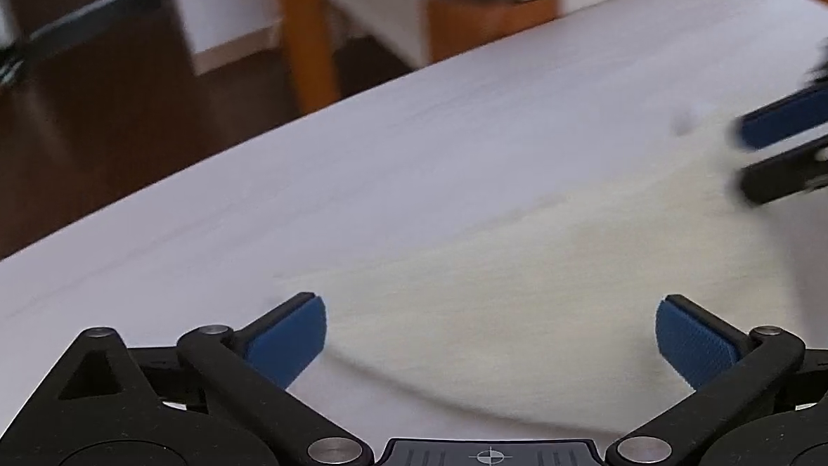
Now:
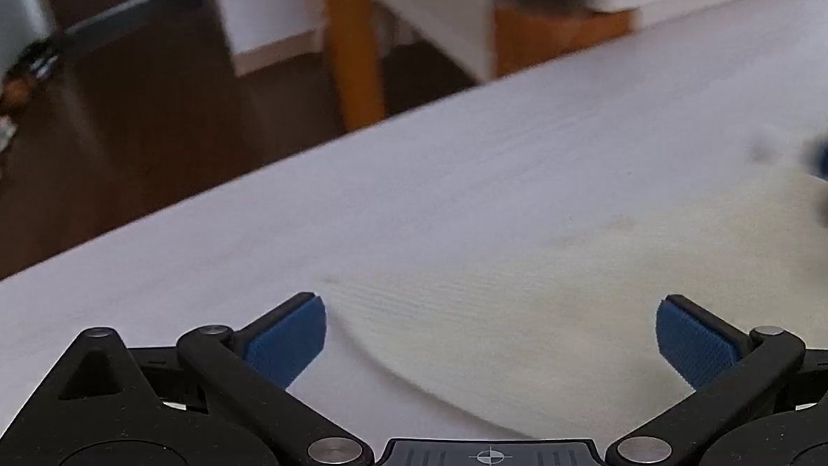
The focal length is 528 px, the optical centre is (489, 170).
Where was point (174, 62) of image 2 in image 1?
[135, 64]
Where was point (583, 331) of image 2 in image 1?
[491, 290]
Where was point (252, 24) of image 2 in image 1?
[211, 23]
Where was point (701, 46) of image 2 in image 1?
[627, 27]
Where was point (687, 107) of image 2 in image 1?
[606, 85]
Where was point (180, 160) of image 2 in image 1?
[144, 161]
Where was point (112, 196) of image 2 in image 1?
[79, 199]
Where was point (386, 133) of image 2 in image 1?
[321, 119]
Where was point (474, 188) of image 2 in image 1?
[398, 166]
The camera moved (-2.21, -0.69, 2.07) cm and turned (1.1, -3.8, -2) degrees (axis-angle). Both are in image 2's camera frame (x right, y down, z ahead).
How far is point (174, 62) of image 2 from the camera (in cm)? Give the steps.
Same point in image 1: (135, 64)
Lens distortion: too large to triangulate
Estimated depth ≈ 185.0 cm
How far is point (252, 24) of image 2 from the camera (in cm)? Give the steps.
Same point in image 1: (211, 23)
Lens distortion: too large to triangulate
Estimated depth ≈ 162.7 cm
